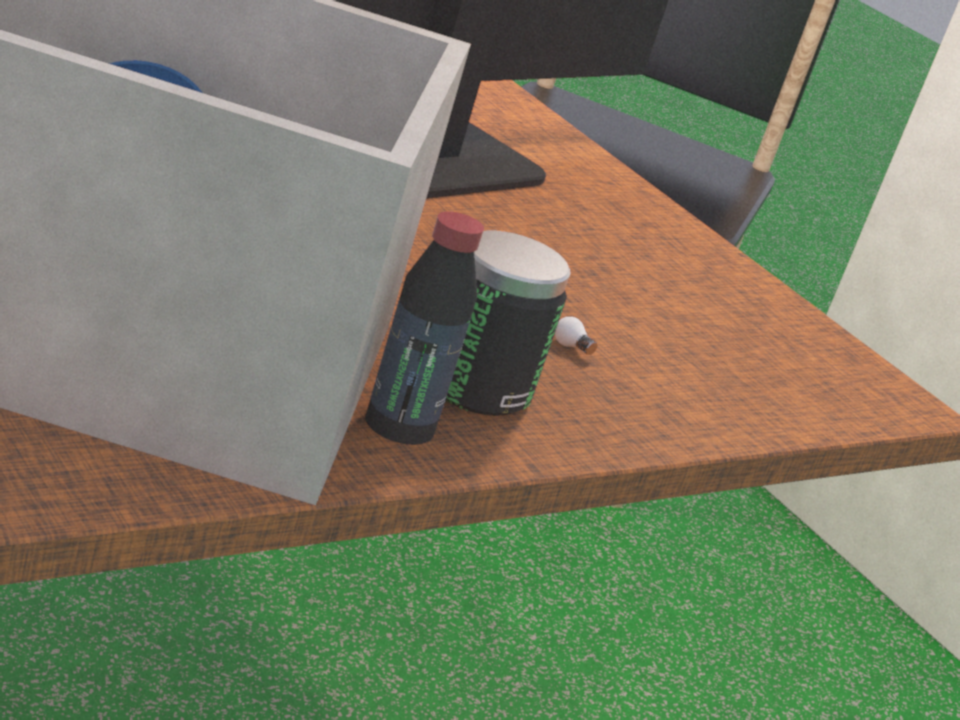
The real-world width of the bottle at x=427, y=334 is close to 5 centimetres.
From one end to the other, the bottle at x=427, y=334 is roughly 15 centimetres.
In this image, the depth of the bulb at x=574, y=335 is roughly 125 centimetres.
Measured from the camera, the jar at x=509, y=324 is 109 centimetres away.
